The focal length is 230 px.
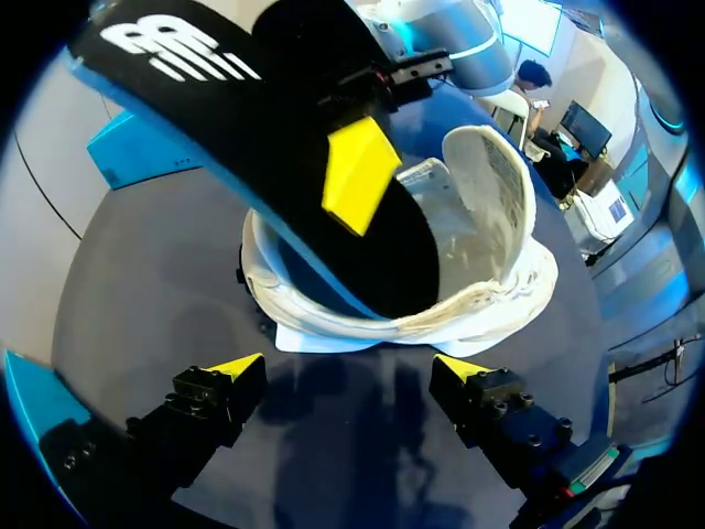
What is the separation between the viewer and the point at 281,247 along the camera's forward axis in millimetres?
104

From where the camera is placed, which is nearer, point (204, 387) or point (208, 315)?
point (204, 387)

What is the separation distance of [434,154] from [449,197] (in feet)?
0.803

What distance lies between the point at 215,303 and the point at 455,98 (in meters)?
0.790

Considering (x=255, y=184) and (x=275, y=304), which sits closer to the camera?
(x=255, y=184)

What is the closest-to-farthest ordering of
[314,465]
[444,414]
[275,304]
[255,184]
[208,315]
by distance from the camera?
[255,184] < [275,304] < [314,465] < [444,414] < [208,315]

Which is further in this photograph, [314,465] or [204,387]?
[314,465]

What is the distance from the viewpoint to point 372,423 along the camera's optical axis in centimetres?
15.7

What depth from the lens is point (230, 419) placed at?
0.067 m

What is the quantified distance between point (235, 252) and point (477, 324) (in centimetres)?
23.5

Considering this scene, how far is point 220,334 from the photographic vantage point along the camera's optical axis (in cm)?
18.3

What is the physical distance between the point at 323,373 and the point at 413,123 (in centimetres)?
44.8

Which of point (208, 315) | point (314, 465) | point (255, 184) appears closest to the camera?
point (255, 184)

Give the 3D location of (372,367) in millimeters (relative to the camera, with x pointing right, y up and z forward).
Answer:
(19, -81, 180)

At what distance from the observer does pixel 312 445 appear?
14.5cm

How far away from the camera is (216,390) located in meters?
0.064

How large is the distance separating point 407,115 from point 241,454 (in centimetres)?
58.9

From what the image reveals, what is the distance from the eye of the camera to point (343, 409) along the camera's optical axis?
16.2 cm

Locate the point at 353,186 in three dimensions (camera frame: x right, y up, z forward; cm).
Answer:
(0.1, 2.9, 7.7)

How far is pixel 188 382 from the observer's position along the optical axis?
6.3cm

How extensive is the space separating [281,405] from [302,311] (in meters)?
0.106

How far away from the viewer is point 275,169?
65 mm

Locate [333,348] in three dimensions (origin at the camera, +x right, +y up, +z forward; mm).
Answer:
(-14, -63, 179)
